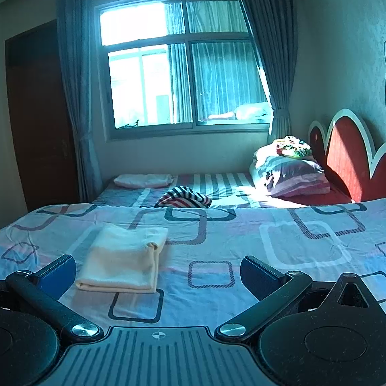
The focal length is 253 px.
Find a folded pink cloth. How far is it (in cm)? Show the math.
Location: (141, 180)
Edges: (113, 181), (173, 181)
Span in pixels = 173 - 113 = 60 px
Actual span ~ 53.2 cm
Distance from the camera = focal length * actual span / span in pixels = 253 * 53.2 / 60 = 224.3 cm
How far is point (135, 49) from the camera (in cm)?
223.2
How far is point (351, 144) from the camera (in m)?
1.34
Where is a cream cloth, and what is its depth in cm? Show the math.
Location: (123, 259)
Edges: (85, 256), (159, 261)
Span in pixels = sqrt((159 - 85)**2 + (261 - 256)**2) = 74 px
Actual span ~ 18.3 cm
Distance from the camera = focal length * actual span / span in pixels = 253 * 18.3 / 74 = 62.6 cm
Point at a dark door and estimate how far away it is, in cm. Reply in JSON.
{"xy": [40, 115], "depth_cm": 244.0}
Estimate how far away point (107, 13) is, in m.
2.12
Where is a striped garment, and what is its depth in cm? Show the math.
Location: (186, 198)
Edges: (162, 196), (208, 197)
Span in pixels = sqrt((208 - 162)**2 + (197 - 196)**2) = 46 px
Actual span ~ 27.2 cm
Distance from the camera = focal length * actual span / span in pixels = 253 * 27.2 / 46 = 149.6 cm
